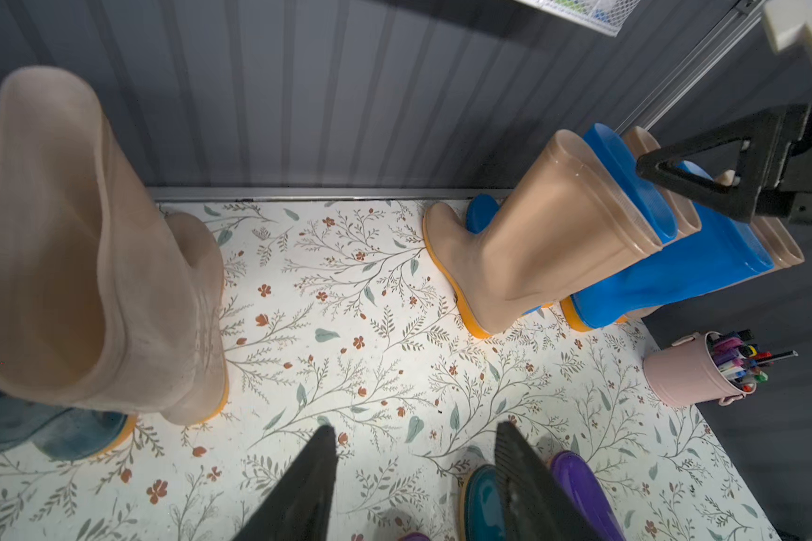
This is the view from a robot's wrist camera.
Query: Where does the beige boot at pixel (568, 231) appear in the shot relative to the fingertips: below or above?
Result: above
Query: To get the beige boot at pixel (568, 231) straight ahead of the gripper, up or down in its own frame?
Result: down
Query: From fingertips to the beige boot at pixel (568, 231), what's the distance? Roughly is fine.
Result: about 33 cm
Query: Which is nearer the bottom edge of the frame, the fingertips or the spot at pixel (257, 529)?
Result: the spot at pixel (257, 529)
